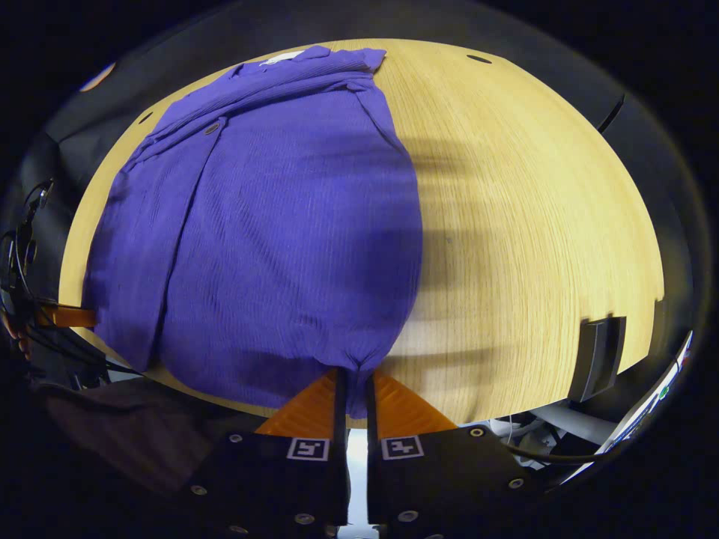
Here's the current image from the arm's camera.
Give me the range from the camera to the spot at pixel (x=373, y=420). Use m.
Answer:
That's 0.085 meters.
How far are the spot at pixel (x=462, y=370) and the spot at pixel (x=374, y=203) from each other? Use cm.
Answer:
~13.6 centimeters
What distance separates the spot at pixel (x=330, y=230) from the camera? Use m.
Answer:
Looks like 0.150 meters.
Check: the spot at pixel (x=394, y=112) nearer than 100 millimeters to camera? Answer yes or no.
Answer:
no
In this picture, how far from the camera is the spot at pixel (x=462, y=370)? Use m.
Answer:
Maybe 0.131 meters.
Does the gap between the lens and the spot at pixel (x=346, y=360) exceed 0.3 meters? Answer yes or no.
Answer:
no
